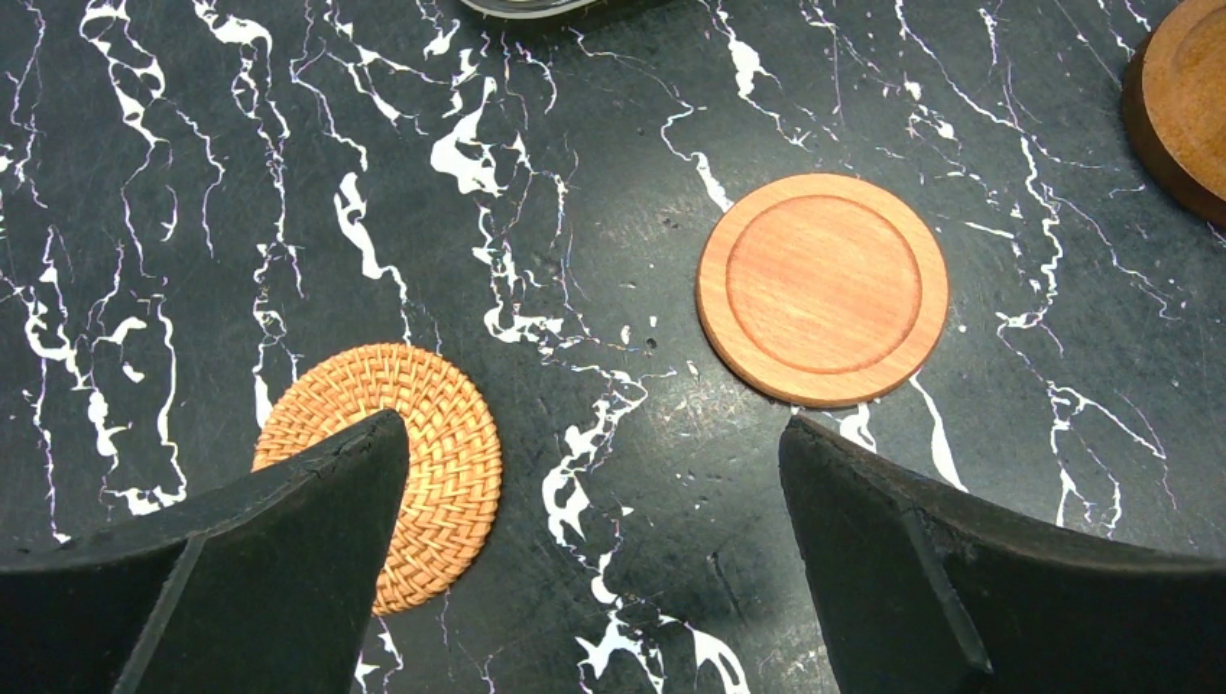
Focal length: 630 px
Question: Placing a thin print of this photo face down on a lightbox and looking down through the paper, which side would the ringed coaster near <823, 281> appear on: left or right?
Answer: Left

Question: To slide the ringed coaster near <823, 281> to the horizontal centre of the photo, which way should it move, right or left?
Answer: Left

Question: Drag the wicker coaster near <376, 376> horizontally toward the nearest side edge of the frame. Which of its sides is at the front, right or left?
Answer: Left

